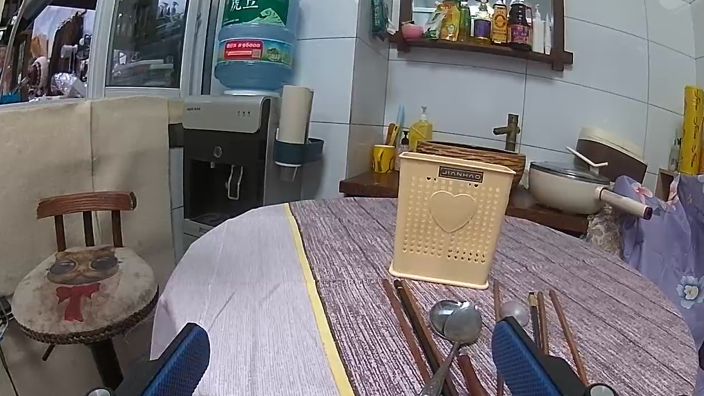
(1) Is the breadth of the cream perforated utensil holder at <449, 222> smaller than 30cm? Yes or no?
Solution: Yes.
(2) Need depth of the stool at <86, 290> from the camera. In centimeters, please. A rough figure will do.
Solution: It's roughly 49cm from the lens.
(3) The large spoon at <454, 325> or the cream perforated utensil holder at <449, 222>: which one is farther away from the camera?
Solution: I'd go with the cream perforated utensil holder.
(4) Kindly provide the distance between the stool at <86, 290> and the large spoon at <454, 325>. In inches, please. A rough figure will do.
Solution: Estimated: 23in.
